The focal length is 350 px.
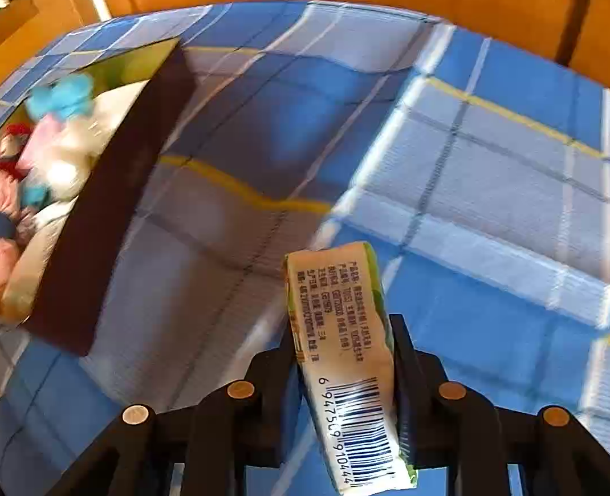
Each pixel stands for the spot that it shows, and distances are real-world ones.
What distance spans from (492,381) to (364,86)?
238mm

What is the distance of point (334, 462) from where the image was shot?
88mm

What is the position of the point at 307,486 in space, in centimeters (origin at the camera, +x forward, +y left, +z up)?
(13.2, 0.2, -10.8)

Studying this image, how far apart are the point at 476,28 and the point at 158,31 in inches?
17.27

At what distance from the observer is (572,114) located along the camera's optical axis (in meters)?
0.222

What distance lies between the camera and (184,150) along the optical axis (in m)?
0.250

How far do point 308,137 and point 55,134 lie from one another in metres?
0.222

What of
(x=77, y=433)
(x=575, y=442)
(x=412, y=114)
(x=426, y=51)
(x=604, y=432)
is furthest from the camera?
(x=426, y=51)

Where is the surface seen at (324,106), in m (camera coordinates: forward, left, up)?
(0.261, -0.014, 0.111)

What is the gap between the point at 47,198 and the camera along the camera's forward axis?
23.5 cm

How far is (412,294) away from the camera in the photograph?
17.4 centimetres

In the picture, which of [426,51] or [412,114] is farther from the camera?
[426,51]

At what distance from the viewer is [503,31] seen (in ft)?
0.955

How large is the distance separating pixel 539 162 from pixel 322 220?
0.540 ft

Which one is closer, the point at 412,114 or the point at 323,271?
the point at 323,271

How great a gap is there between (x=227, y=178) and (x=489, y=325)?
0.608 ft

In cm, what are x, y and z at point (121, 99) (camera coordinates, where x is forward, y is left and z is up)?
(27.8, 17.8, 13.6)

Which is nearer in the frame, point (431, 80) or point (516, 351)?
point (516, 351)

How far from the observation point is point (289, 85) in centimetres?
27.6

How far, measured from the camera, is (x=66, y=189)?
8.60 inches

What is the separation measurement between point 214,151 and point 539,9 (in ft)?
1.177

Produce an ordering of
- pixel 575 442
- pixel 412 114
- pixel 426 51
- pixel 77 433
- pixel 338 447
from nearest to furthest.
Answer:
pixel 575 442, pixel 338 447, pixel 77 433, pixel 412 114, pixel 426 51

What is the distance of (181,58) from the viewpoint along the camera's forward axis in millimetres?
267
